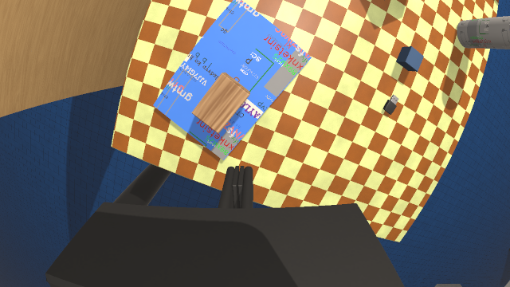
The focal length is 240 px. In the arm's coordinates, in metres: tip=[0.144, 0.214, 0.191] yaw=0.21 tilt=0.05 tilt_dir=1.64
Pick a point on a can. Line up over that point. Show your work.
Can: at (484, 33)
Where the gripper would land: (248, 111)
Offset right in the picture ≈ 0.379 m
Offset up in the picture ≈ 0.151 m
Picture right, in the arm's axes = (cos(yaw), sin(yaw)) = (cos(0.21), sin(0.21)) = (0.978, 0.208)
Picture up, in the arm's axes = (-sin(yaw), cos(yaw)) = (-0.208, 0.978)
Move = offset right · picture right + offset up · picture up = 0.379 · (0.978, 0.208) + 0.151 · (-0.208, 0.978) = (0.339, 0.227) m
New position = tip + move = (0.144, 0.214) + (0.339, 0.227) = (0.483, 0.441) m
Distance to move = √(0.339² + 0.227²) = 0.408 m
Lined up before the move (within 0.02 m)? 0.408 ≥ 0.02, so no
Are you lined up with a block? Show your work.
Block: at (221, 102)
Where the gripper would land: (248, 111)
Offset right in the picture ≈ -0.033 m
Offset up in the picture ≈ 0.020 m
Picture right, in the arm's axes = (cos(yaw), sin(yaw)) = (cos(0.21), sin(0.21)) = (0.978, 0.208)
Picture up, in the arm's axes = (-sin(yaw), cos(yaw)) = (-0.208, 0.978)
Move = offset right · picture right + offset up · picture up = -0.033 · (0.978, 0.208) + 0.020 · (-0.208, 0.978) = (-0.036, 0.013) m
New position = tip + move = (0.144, 0.214) + (-0.036, 0.013) = (0.108, 0.227) m
Distance to move = √((-0.036)² + 0.013²) = 0.038 m
Lined up (within 0.02 m)? 0.038 ≥ 0.02, so no
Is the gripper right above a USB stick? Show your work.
USB stick: at (390, 104)
Where the gripper would land: (248, 111)
Offset right in the picture ≈ 0.225 m
Offset up in the picture ≈ 0.012 m
Picture right, in the arm's axes = (cos(yaw), sin(yaw)) = (cos(0.21), sin(0.21)) = (0.978, 0.208)
Picture up, in the arm's axes = (-sin(yaw), cos(yaw)) = (-0.208, 0.978)
Move = offset right · picture right + offset up · picture up = 0.225 · (0.978, 0.208) + 0.012 · (-0.208, 0.978) = (0.218, 0.059) m
New position = tip + move = (0.144, 0.214) + (0.218, 0.059) = (0.362, 0.273) m
Distance to move = √(0.218² + 0.059²) = 0.226 m
Lined up (within 0.02 m)? 0.226 ≥ 0.02, so no
